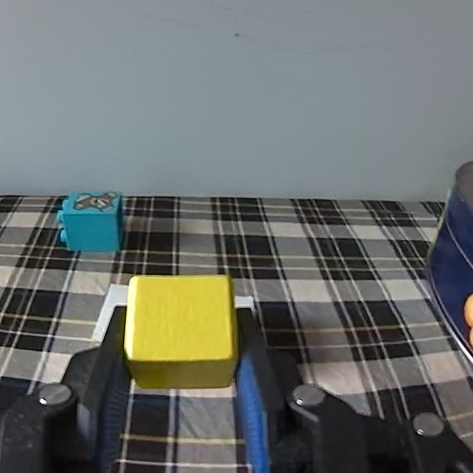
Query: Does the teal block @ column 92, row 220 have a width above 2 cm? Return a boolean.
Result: true
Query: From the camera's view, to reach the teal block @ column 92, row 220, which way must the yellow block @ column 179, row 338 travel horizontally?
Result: left
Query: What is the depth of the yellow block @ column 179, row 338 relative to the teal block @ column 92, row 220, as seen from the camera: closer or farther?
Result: closer
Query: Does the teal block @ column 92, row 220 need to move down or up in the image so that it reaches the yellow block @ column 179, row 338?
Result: down
